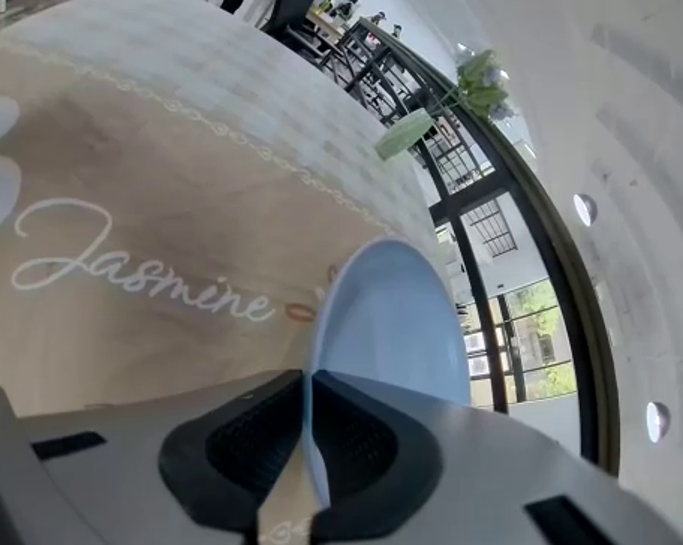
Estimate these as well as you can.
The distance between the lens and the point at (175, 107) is 14.3 cm.
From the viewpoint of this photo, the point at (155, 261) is 10.9 cm away.
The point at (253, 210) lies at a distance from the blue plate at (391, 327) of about 16.1 cm.
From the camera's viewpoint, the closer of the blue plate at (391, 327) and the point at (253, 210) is the point at (253, 210).
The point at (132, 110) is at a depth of 11.2 cm.
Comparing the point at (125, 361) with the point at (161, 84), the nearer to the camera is the point at (125, 361).
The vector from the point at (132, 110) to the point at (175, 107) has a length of 4.2 cm.
